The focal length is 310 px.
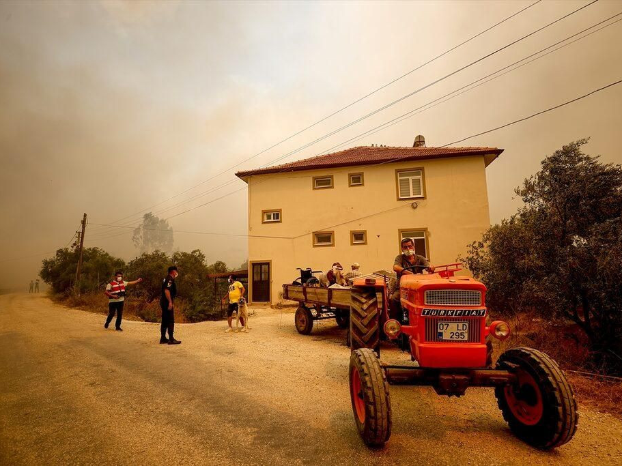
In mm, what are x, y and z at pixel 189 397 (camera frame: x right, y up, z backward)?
(-1705, -2308, -4405)

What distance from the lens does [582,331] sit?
7.48m

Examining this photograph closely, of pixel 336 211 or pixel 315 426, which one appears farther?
pixel 336 211

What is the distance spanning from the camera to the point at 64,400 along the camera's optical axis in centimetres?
433

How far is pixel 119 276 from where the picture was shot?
10.4 meters

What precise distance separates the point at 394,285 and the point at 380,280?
456 millimetres

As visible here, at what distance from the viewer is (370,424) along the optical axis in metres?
2.84

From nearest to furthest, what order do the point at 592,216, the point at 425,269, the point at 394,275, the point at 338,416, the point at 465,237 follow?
the point at 338,416, the point at 425,269, the point at 394,275, the point at 592,216, the point at 465,237

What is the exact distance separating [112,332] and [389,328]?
32.6ft

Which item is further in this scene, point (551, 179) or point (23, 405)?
point (551, 179)

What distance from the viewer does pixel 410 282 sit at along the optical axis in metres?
3.86

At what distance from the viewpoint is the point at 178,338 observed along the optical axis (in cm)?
895

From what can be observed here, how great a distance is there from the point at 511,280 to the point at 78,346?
11.9 metres

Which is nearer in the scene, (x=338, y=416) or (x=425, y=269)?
(x=338, y=416)

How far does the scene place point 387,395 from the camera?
286 centimetres

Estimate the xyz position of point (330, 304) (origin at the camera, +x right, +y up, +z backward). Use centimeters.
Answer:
(49, -177, -773)

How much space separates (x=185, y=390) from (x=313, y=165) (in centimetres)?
1485

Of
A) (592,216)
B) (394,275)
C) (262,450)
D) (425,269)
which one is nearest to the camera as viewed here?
(262,450)

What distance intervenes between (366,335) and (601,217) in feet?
19.9

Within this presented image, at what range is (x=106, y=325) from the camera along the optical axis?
1068 centimetres

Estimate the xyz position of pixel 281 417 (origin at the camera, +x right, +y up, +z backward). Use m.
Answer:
(-0.35, -2.23, -3.79)

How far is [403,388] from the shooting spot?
16.2 feet

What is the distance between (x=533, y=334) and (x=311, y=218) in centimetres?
1191
